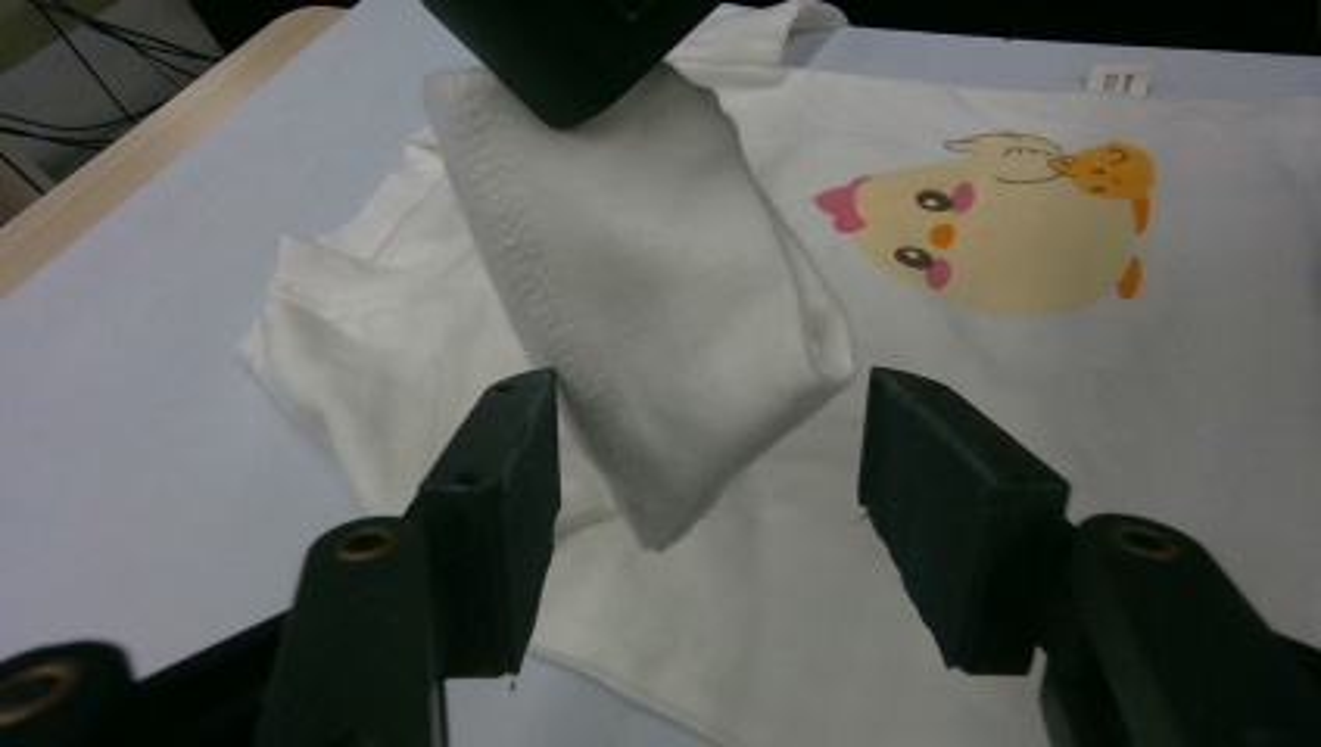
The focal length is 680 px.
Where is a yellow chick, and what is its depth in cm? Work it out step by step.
Location: (1001, 234)
Edge pixels: (817, 204), (1142, 234)
Size in pixels = √((1142 - 817)² + (234 - 204)²) = 326 px
Physical size ≈ 11.1 cm
Distance = focal length × physical size / size in pixels = 680 × 11.1 / 326 = 23.2 cm
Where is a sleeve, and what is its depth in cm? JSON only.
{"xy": [655, 312], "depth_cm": 10.6}
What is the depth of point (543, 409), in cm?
8.6
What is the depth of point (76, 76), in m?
1.689
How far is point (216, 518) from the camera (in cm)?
22.0
